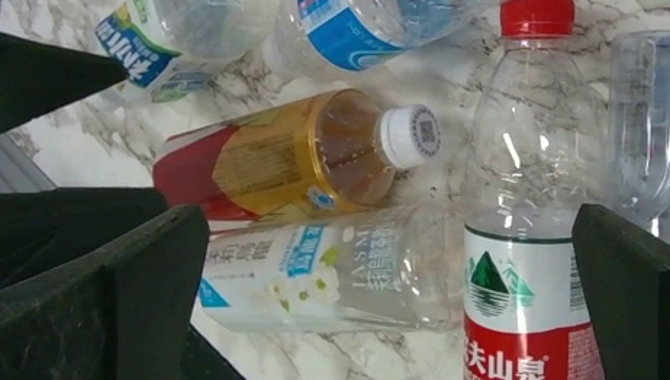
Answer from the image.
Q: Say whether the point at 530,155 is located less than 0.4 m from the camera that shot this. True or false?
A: true
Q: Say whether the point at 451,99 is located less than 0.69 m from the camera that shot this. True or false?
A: true
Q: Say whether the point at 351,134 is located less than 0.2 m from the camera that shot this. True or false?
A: false
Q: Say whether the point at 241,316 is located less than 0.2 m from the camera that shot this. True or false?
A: false
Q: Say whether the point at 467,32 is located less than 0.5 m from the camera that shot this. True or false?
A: true
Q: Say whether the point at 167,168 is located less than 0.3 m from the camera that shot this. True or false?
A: false
